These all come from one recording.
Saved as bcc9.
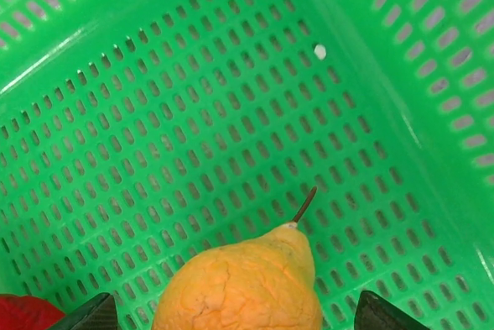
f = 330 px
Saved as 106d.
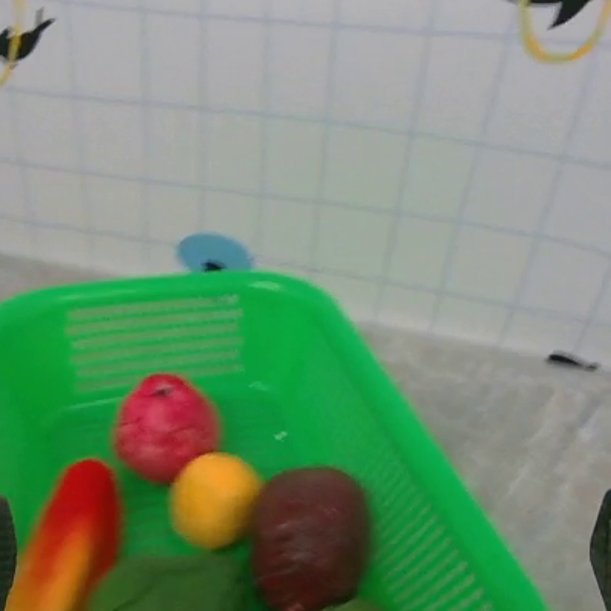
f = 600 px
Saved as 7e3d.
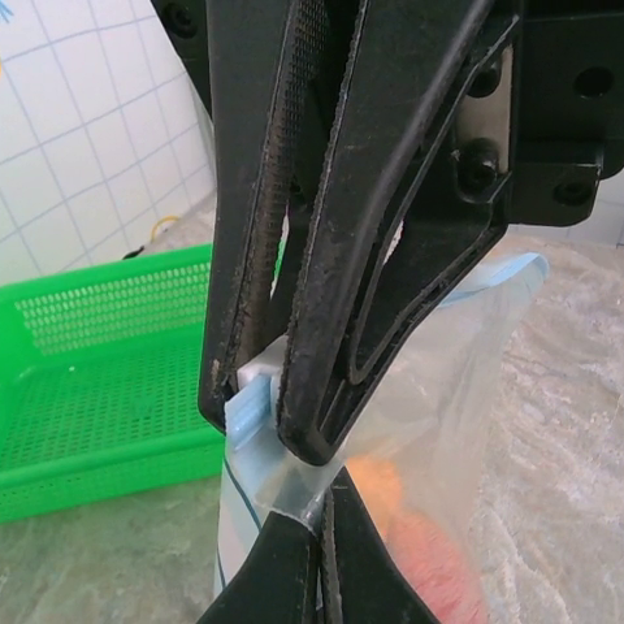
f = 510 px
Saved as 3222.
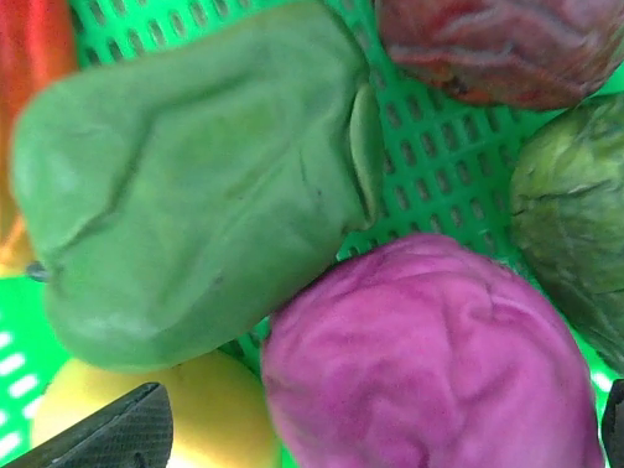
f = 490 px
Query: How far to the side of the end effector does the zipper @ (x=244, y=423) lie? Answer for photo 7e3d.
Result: Left: 11mm
